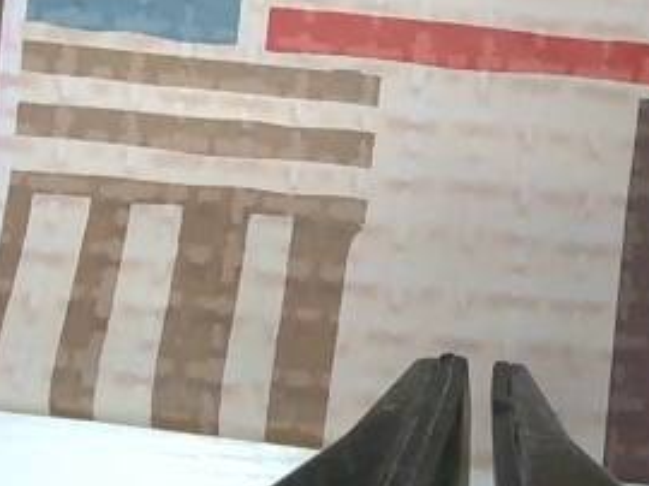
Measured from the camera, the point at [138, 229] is 0.214m away.
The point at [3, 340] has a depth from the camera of 0.217m.
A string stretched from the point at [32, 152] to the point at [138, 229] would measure 0.028m.
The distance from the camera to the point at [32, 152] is 0.217m.
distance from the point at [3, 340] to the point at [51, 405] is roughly 0.017m
